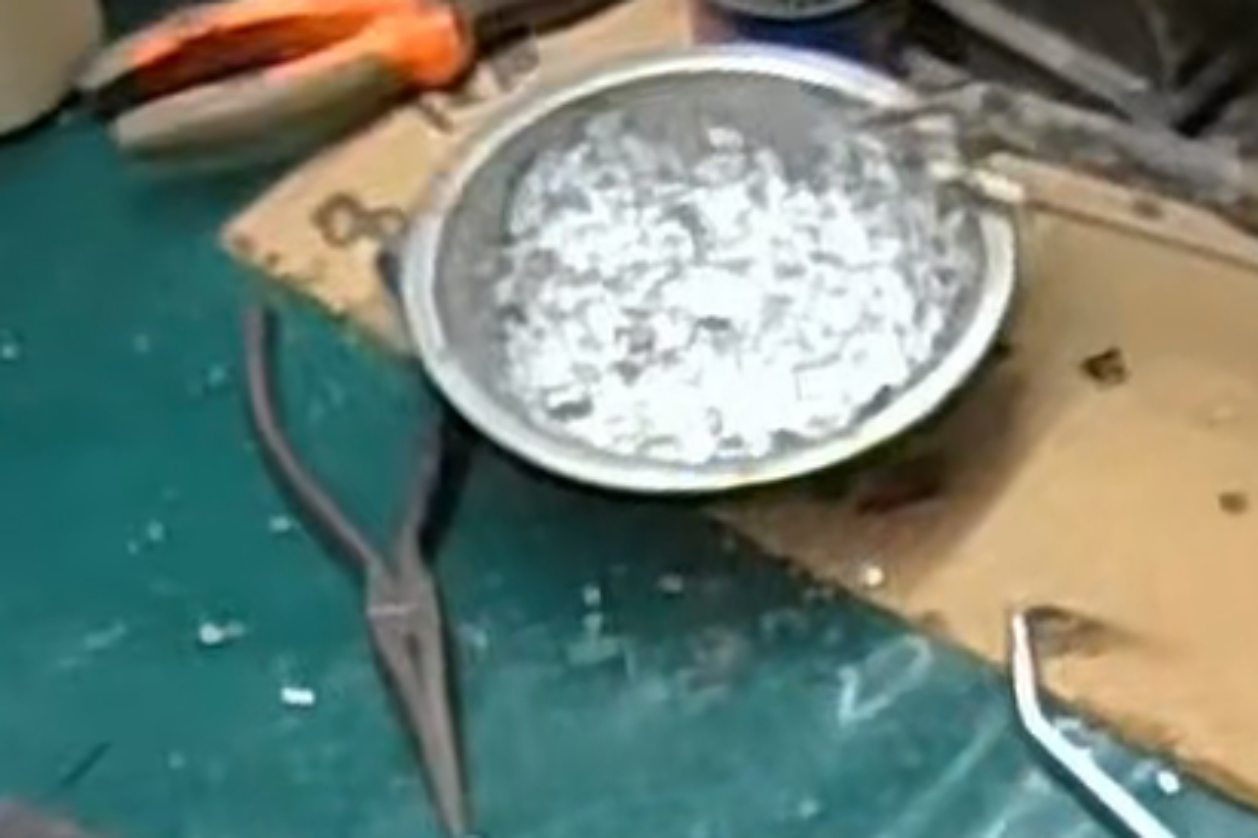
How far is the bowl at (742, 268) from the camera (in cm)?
54.8
